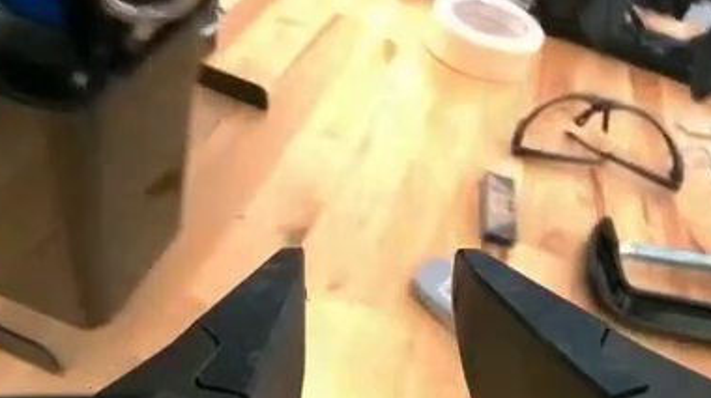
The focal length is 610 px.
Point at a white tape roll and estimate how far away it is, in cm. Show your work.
Position in the image: (466, 34)
Edges: (435, 22), (540, 50)
Apparent span = √((540 - 435)² + (50 - 22)²) = 109 px
True span ≈ 10.5 cm
Distance = focal length × true span / apparent span = 610 × 10.5 / 109 = 58.8 cm
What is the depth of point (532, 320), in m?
0.08
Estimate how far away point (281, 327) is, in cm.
7.6
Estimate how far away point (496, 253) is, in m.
0.42
